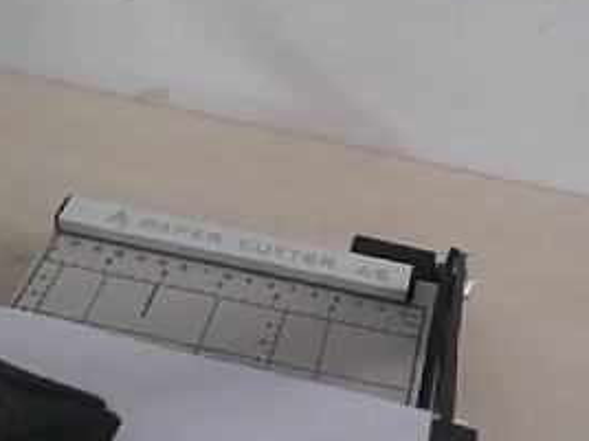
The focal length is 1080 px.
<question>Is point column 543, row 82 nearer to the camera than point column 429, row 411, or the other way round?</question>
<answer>Point column 429, row 411.</answer>
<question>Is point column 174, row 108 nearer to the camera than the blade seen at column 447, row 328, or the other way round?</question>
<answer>The blade seen at column 447, row 328.</answer>
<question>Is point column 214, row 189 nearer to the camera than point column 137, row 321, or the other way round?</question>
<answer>Point column 137, row 321.</answer>
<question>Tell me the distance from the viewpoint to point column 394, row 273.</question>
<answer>48.5 cm.</answer>
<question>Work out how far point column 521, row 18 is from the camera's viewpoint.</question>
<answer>54.7 cm.</answer>
